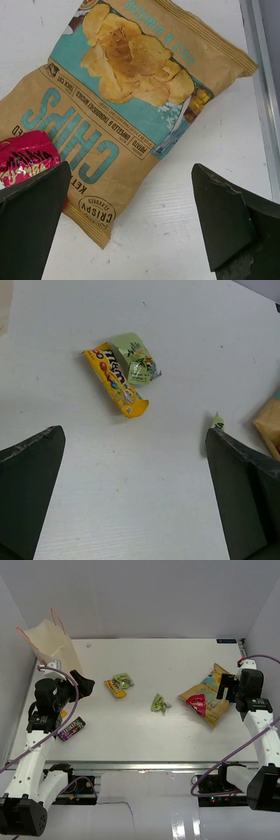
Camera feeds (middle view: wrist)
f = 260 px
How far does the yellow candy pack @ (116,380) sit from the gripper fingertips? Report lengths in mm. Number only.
245
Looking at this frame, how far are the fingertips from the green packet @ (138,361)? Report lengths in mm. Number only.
281
